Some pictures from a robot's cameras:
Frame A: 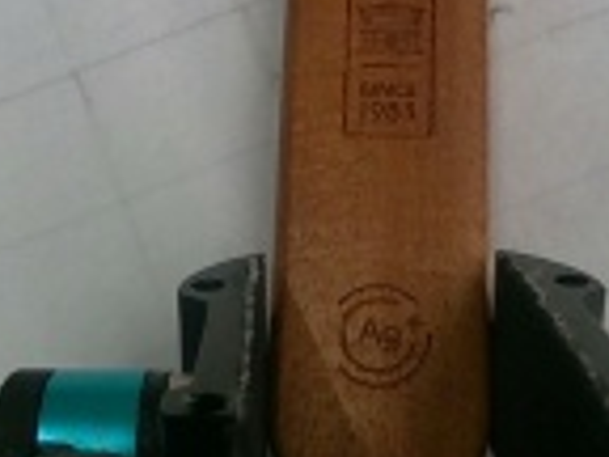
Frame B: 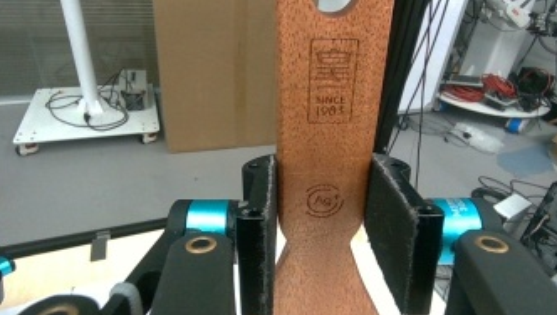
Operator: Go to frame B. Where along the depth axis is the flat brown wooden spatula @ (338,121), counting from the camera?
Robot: Maybe 9.1cm.
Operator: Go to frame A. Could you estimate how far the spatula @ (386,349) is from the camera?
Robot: Maybe 9.0cm.
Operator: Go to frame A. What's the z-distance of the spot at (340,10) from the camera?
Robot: Approximately 10.2cm.
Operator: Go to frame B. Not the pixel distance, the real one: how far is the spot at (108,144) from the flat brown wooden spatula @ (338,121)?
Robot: Approximately 203.3cm.
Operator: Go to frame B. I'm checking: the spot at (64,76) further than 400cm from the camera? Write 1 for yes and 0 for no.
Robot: 0
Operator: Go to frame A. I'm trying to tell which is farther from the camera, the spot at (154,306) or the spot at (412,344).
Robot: My answer is the spot at (154,306).
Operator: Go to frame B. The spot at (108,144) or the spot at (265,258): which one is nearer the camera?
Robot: The spot at (265,258) sits closer.
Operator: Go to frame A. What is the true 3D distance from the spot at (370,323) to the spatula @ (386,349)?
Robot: My estimate is 0.3cm.
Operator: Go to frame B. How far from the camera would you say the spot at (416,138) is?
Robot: The camera is 227.0cm from the spot at (416,138).
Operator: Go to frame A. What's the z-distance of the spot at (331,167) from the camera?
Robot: Close to 9.6cm.
